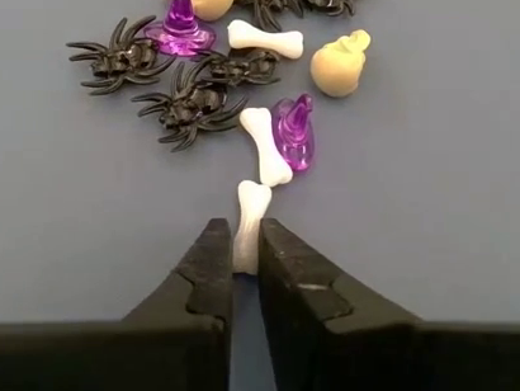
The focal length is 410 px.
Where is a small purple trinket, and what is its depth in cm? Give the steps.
Position in the image: (182, 37)
Edges: (153, 39), (193, 13)
Size in pixels = sqrt((193 - 153)**2 + (39 - 13)**2) = 48 px
True size ~ 1.5 cm
Distance = focal length * true size / size in pixels = 410 * 1.5 / 48 = 12.8 cm
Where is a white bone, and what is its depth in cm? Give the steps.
Position in the image: (246, 37)
Edges: (229, 32), (302, 46)
Size in pixels = sqrt((302 - 229)**2 + (46 - 32)**2) = 74 px
True size ~ 2.4 cm
Distance = focal length * true size / size in pixels = 410 * 2.4 / 74 = 13.3 cm
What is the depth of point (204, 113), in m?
0.124
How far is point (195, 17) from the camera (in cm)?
13.8
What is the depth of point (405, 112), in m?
0.127
